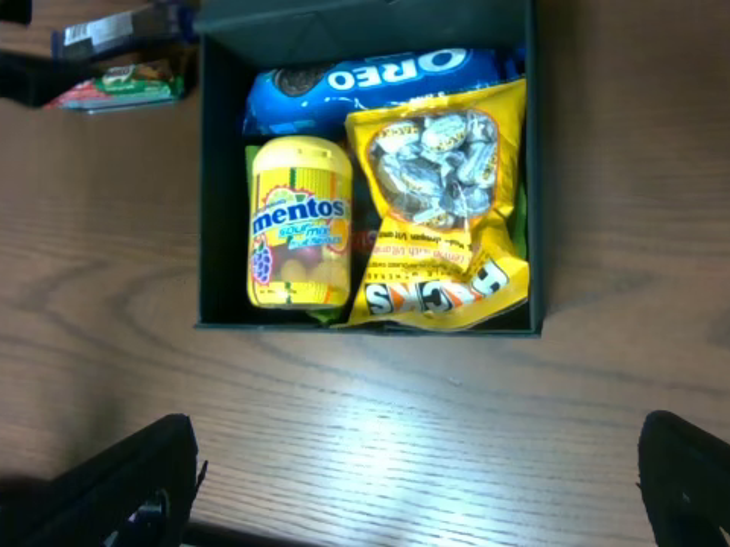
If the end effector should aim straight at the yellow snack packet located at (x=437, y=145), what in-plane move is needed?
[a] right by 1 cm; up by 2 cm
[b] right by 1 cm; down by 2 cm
[a] right by 1 cm; up by 2 cm
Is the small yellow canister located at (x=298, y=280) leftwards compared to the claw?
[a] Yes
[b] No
[a] Yes
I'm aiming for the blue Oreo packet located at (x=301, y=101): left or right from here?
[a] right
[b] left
[b] left
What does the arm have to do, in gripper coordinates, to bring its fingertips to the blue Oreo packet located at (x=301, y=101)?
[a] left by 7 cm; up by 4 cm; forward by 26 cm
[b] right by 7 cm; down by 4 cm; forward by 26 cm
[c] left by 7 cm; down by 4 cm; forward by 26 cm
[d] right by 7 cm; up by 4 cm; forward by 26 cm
[a] left by 7 cm; up by 4 cm; forward by 26 cm
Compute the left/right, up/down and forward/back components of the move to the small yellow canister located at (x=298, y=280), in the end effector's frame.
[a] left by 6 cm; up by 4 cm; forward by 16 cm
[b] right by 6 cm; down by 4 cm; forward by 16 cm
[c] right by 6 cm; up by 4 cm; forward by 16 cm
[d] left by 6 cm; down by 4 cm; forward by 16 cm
[d] left by 6 cm; down by 4 cm; forward by 16 cm
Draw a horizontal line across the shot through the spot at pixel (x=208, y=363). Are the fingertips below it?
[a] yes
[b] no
[a] yes
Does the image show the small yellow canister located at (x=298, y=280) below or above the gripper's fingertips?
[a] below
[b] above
[b] above
